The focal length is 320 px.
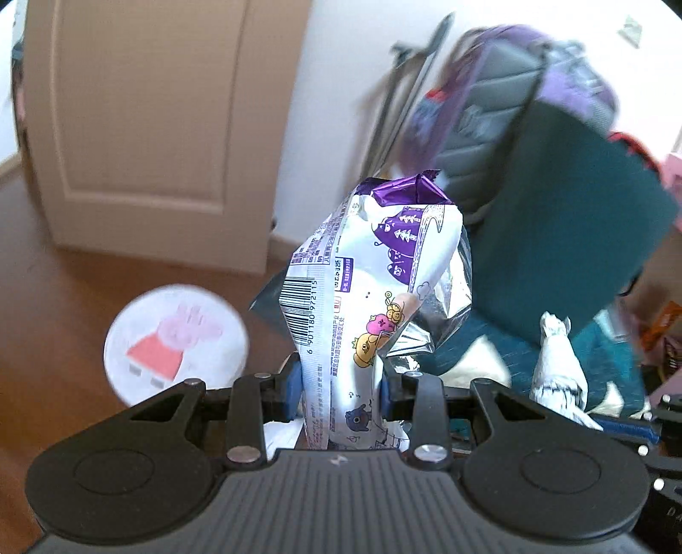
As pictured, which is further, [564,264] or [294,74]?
[294,74]

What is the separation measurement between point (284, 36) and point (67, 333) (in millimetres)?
876

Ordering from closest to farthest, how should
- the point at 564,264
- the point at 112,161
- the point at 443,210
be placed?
the point at 443,210 < the point at 564,264 < the point at 112,161

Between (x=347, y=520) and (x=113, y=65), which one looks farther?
(x=113, y=65)

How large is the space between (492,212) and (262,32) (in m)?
0.540

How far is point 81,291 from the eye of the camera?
2.351ft

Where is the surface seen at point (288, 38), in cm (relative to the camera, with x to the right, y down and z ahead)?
(-9.2, -48.0, 48.4)

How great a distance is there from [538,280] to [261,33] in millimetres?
641

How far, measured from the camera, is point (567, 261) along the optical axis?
30.4 cm

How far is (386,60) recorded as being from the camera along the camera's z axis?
568mm

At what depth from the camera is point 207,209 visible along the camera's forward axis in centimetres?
75.9

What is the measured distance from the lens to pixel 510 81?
1.225 feet

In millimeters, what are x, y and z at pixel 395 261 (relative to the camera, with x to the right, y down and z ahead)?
(24, -9, 129)

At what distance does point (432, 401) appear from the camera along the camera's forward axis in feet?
0.271

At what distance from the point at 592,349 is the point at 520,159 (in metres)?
0.362

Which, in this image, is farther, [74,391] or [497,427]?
[74,391]

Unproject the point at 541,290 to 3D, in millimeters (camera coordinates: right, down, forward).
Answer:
(260, 9, 344)

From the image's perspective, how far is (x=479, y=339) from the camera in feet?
1.250

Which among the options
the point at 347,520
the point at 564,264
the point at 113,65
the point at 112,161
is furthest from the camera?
the point at 112,161

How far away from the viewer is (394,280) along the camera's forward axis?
12.9 centimetres

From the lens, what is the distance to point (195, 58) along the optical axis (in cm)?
49.2

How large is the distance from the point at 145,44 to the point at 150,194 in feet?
1.293

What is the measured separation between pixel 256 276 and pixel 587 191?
840 mm
